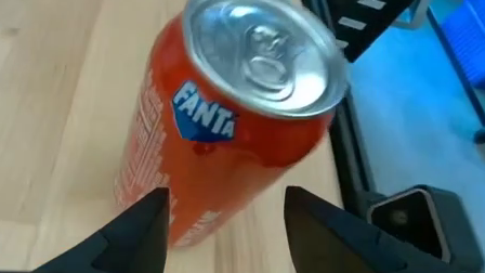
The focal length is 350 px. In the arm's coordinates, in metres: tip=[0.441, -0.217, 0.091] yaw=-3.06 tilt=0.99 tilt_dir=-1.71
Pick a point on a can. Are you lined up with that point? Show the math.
Can: at (245, 88)
Going straight down, the gripper lands at: (156, 272)
Offset right in the picture ≈ -0.005 m (as if seen from straight overhead; perspective puts the point's pixel right of the landing spot)
Offset up in the picture ≈ 0.020 m
Picture right, in the arm's axes = (cos(yaw), sin(yaw)) = (cos(-3.06), sin(-3.06)) = (-0.997, -0.082)
Picture up, in the arm's axes = (-sin(yaw), cos(yaw)) = (0.082, -0.997)
Move = offset right × picture right + offset up × picture up = -0.005 × (-0.997, -0.082) + 0.020 × (0.082, -0.997) = (0.007, -0.020) m
Target = tip + move = (0.441, -0.217) + (0.007, -0.020) = (0.448, -0.237) m
Distance to move = √(0.007² + (-0.020)²) = 0.021 m
Lined up (within 0.02 m)? 0.021 ≥ 0.02, so no
